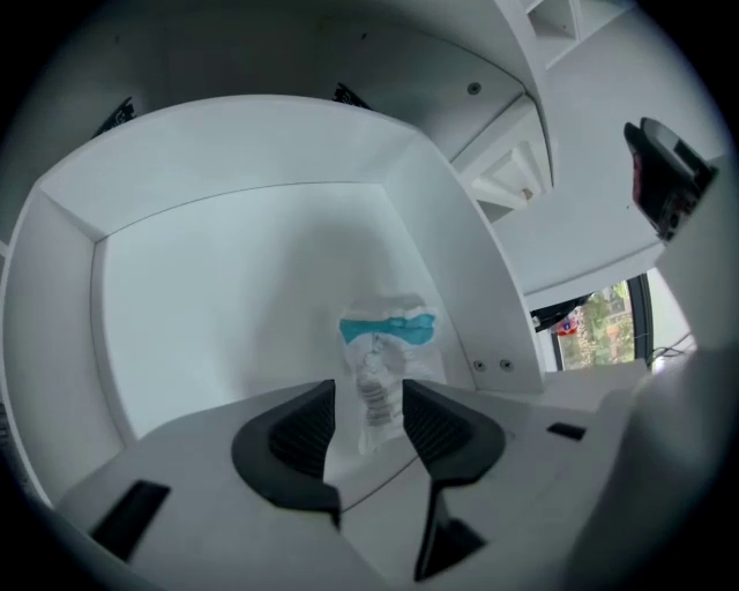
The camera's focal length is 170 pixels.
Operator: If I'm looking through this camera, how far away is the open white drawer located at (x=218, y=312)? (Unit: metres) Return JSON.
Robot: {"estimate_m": 0.10}
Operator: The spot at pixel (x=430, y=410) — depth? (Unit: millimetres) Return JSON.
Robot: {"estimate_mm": 68}
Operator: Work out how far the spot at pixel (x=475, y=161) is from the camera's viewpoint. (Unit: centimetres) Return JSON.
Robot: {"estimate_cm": 14}
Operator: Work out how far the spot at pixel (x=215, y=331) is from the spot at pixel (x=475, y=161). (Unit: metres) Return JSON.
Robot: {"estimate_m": 0.28}
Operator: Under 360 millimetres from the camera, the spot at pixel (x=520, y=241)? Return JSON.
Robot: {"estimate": false}
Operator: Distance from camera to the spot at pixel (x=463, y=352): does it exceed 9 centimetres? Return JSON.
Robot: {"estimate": true}
